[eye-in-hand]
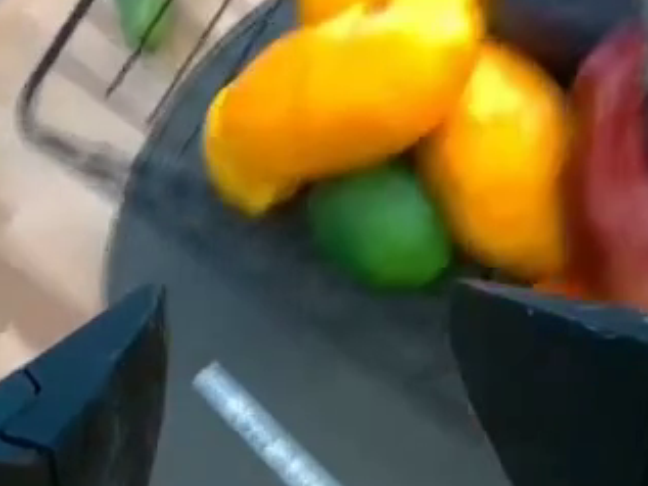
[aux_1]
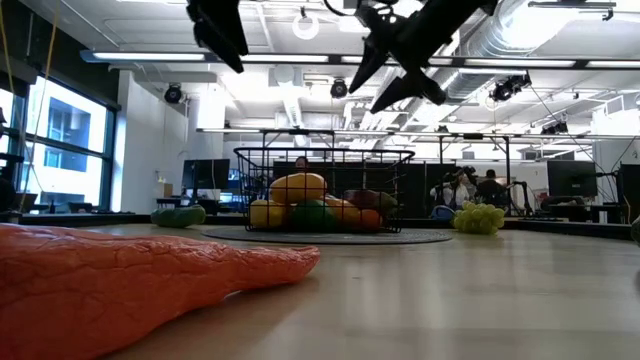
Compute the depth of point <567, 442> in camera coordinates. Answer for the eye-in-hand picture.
8.1 centimeters
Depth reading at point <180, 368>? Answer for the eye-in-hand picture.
34.4 centimeters
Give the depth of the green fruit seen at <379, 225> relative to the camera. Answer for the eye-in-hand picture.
27.6 centimeters
